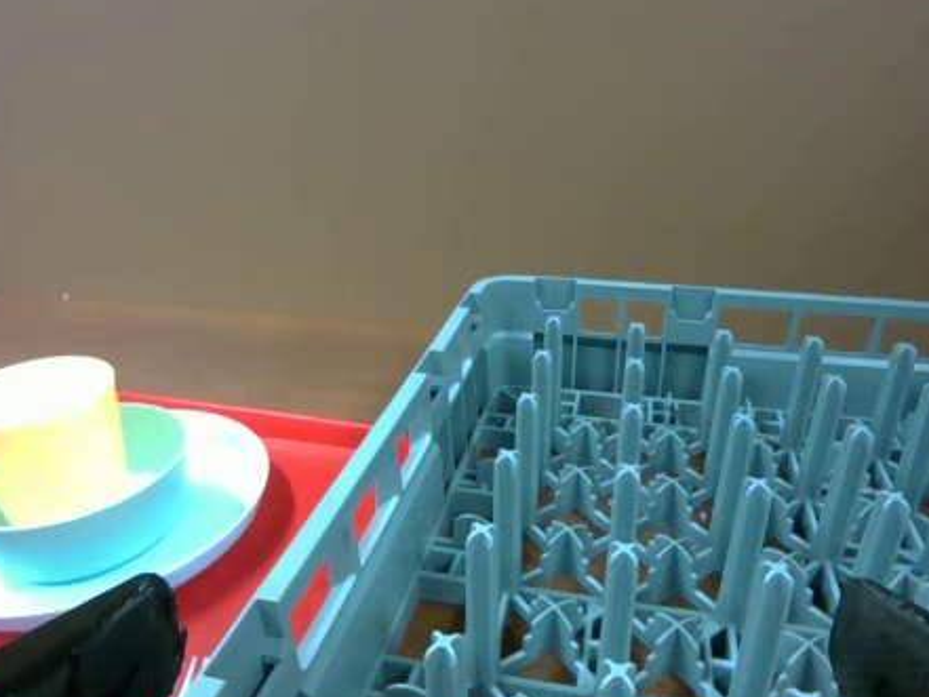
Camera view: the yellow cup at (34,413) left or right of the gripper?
left
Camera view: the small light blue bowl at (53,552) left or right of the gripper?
left
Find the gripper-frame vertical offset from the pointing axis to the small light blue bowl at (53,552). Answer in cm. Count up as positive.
-14.4
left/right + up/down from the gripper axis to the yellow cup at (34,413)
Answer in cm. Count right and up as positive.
(-22.8, -8.9)
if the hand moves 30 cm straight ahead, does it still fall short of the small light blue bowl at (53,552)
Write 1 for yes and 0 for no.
0
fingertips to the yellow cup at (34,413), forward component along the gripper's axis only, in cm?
21.3
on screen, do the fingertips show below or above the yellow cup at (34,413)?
below
